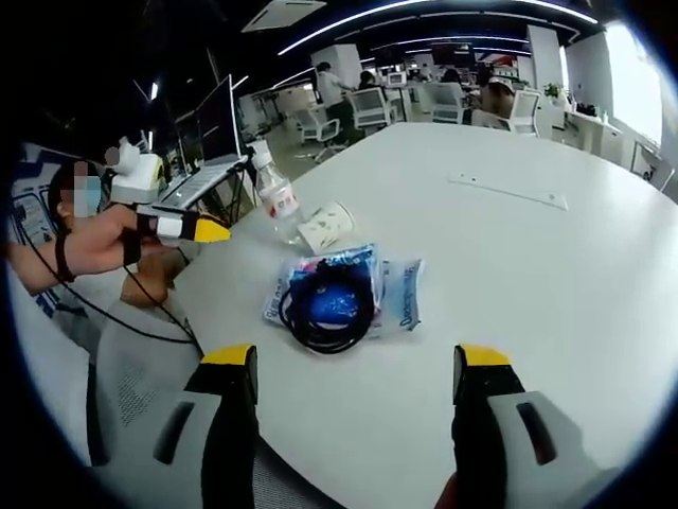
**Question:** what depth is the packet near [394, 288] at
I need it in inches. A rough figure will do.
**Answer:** Approximately 11 inches.

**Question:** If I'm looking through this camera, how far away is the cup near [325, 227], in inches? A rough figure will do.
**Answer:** Approximately 14 inches.

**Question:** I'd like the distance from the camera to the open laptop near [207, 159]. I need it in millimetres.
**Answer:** Approximately 635 millimetres.

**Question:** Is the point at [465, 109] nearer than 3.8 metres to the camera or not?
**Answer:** Yes.

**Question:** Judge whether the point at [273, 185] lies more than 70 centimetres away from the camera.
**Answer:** No.

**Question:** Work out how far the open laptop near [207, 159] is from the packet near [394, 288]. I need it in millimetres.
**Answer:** Approximately 761 millimetres.

